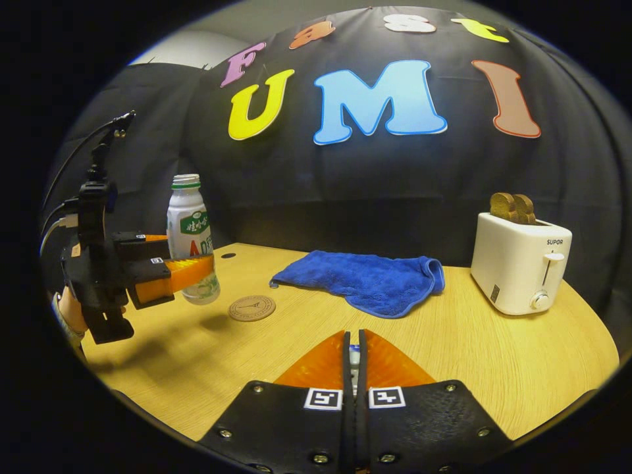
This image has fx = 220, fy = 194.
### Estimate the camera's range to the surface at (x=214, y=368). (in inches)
7.8 inches

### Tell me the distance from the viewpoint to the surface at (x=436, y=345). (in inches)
8.0 inches

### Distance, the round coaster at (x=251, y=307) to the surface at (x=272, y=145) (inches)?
21.8 inches

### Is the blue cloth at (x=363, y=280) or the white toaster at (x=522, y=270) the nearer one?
the white toaster

